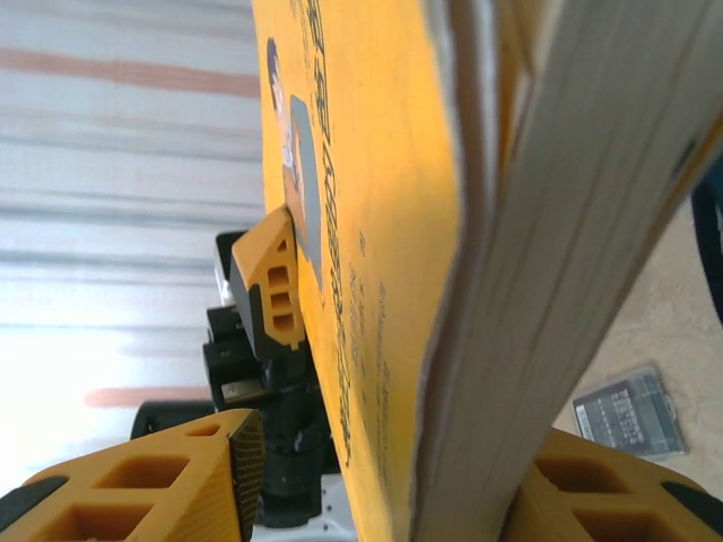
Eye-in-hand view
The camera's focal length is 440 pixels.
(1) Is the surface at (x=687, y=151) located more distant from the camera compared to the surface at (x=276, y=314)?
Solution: no
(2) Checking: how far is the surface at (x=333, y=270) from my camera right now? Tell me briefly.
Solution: 101 mm from the camera.
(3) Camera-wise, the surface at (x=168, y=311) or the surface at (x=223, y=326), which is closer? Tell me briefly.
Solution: The surface at (x=223, y=326) is closest.
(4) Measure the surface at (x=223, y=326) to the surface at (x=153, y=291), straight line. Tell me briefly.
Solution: Around 560 mm.
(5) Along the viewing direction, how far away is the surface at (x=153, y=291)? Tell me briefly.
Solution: It's 718 mm away.
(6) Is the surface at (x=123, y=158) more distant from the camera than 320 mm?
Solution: yes
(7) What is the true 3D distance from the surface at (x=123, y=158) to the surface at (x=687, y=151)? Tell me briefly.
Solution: approx 783 mm
